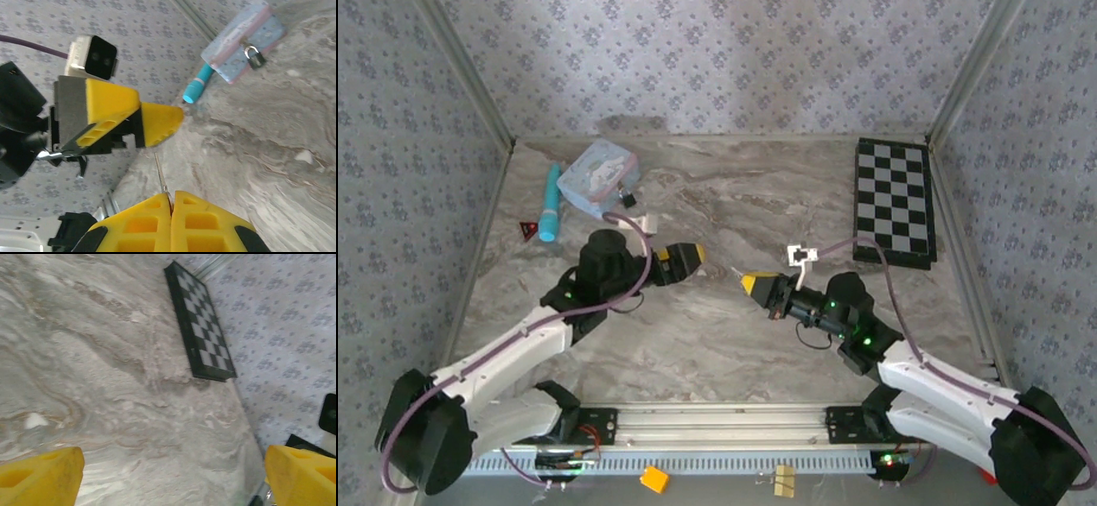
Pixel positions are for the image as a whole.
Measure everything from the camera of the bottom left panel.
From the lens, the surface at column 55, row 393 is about 10 inches away.
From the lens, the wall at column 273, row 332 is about 27 inches away.
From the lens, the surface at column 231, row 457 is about 20 inches away.
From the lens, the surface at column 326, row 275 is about 23 inches away.
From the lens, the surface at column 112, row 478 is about 11 inches away.
